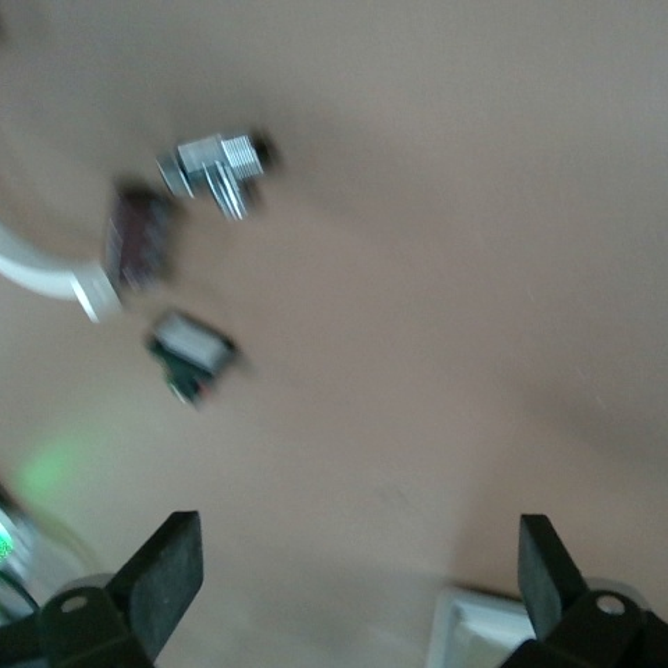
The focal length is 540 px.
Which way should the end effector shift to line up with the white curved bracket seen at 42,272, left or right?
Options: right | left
left
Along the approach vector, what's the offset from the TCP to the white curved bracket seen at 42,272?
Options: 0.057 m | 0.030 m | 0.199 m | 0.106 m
0.199 m
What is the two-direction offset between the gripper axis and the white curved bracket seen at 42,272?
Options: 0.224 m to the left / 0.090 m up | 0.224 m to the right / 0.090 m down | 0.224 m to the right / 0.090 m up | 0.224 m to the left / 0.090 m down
0.224 m to the left / 0.090 m up
